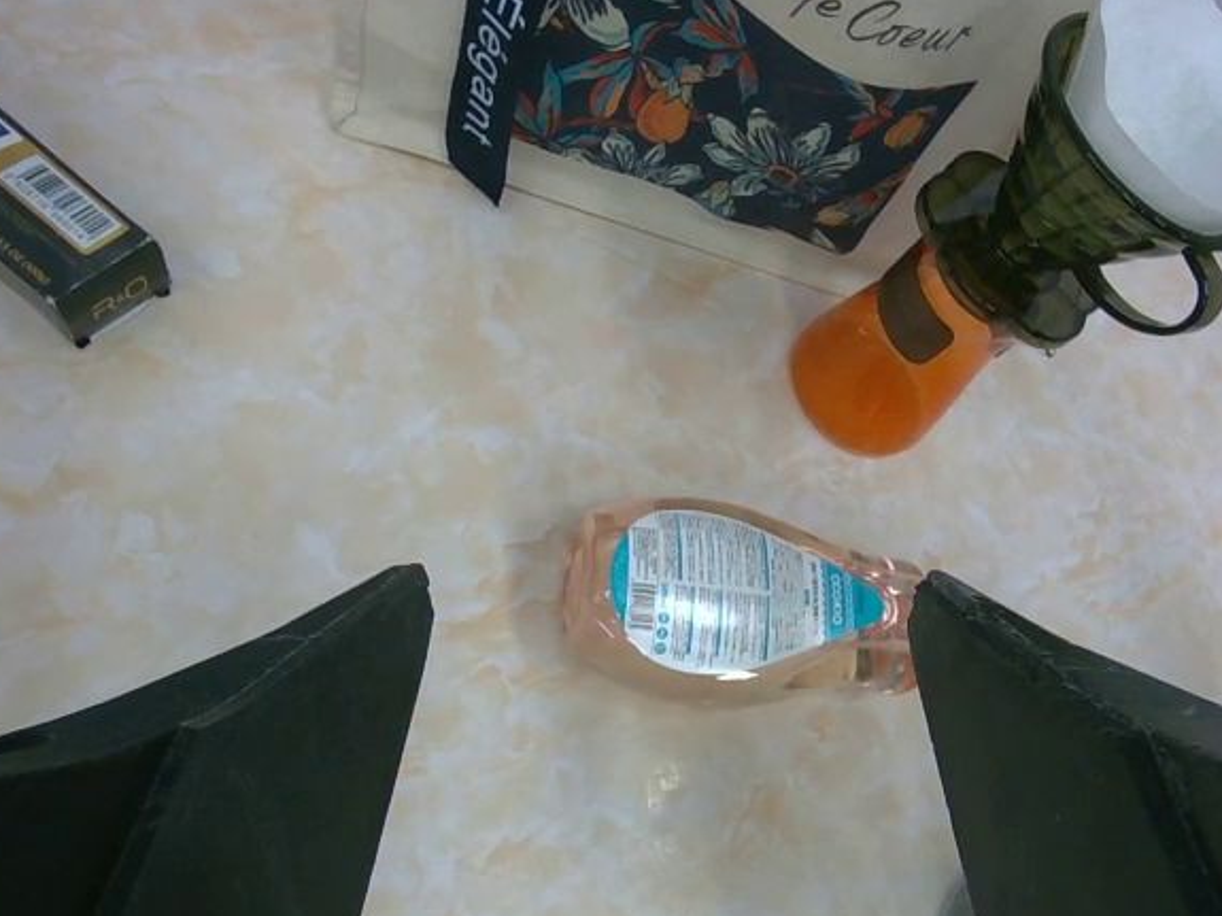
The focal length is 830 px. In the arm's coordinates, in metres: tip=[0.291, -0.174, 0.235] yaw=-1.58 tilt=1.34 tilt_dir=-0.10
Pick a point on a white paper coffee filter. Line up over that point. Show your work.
White paper coffee filter: at (1180, 107)
Spot straight below the gripper: (472, 757)
Error right in the picture ~ 0.173 m
Error up in the picture ~ 0.181 m
Picture right, in the arm's axes = (cos(yaw), sin(yaw)) = (cos(-1.58), sin(-1.58)) = (-0.009, -1.000)
Picture up, in the arm's axes = (-sin(yaw), cos(yaw)) = (1.000, -0.009)
Move = error right * picture right + error up * picture up = 0.173 * (-0.009, -1.000) + 0.181 * (1.000, -0.009) = (0.179, -0.175) m
Target = tip + move = (0.291, -0.174) + (0.179, -0.175) = (0.470, -0.349) m
Distance to move = sqrt(0.179**2 + (-0.175)**2) = 0.250 m
Lined up already (within 0.02 m)? 0.250 >= 0.02, so no
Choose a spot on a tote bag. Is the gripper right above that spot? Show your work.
Tote bag: at (759, 122)
Spot straight below the gripper: (472, 757)
Error right in the picture ~ 0.087 m
Error up in the picture ~ 0.274 m
Picture right, in the arm's axes = (cos(yaw), sin(yaw)) = (cos(-1.58), sin(-1.58)) = (-0.009, -1.000)
Picture up, in the arm's axes = (-sin(yaw), cos(yaw)) = (1.000, -0.009)
Move = error right * picture right + error up * picture up = 0.087 * (-0.009, -1.000) + 0.274 * (1.000, -0.009) = (0.273, -0.089) m
Target = tip + move = (0.291, -0.174) + (0.273, -0.089) = (0.564, -0.263) m
Distance to move = sqrt(0.273**2 + (-0.089)**2) = 0.287 m
Lined up (within 0.02 m)? 0.287 >= 0.02, so no
